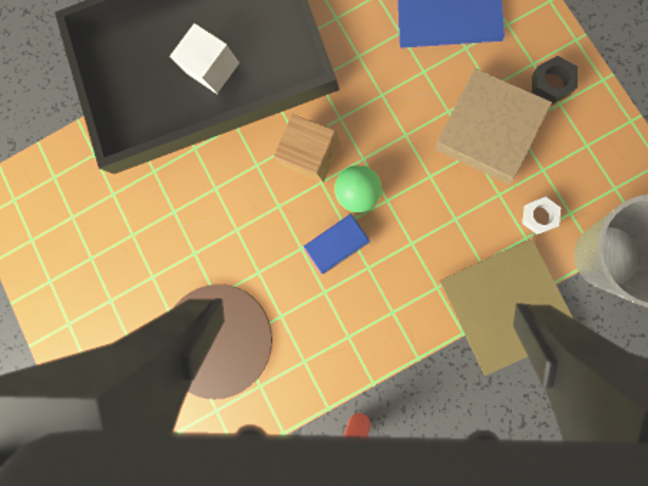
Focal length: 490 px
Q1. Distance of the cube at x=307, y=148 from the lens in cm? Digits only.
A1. 38.9

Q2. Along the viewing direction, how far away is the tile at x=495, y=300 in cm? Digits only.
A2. 38.6

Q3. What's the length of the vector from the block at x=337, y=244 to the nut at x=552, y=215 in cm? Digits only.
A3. 17.7

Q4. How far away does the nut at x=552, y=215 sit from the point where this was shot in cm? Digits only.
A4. 38.5

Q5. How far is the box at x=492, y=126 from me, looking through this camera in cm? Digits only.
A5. 38.5

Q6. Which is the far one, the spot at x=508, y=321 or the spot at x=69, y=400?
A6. spot at x=508, y=321

